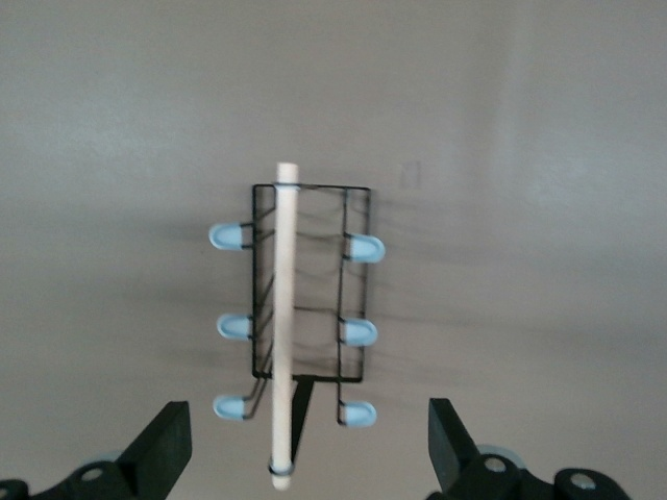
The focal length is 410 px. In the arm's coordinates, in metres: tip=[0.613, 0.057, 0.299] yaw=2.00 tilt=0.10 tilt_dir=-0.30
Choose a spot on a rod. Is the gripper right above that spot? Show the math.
Rod: at (288, 171)
Going straight down, the gripper lands at: (344, 266)
Offset right in the picture ≈ -0.030 m
Offset up in the picture ≈ 0.101 m
Picture right, in the arm's axes = (cos(yaw), sin(yaw)) = (cos(2.00), sin(2.00)) = (-0.416, 0.909)
Picture up, in the arm's axes = (-sin(yaw), cos(yaw)) = (-0.909, -0.416)
Move = offset right * picture right + offset up * picture up = -0.030 * (-0.416, 0.909) + 0.101 * (-0.909, -0.416) = (-0.079, -0.069) m
Goal = tip + move = (0.613, 0.057) + (-0.079, -0.069) = (0.534, -0.012) m
Distance to move = sqrt((-0.079)^2 + (-0.069)^2) = 0.105 m
Lined up (within 0.02 m)? 0.105 >= 0.02, so no
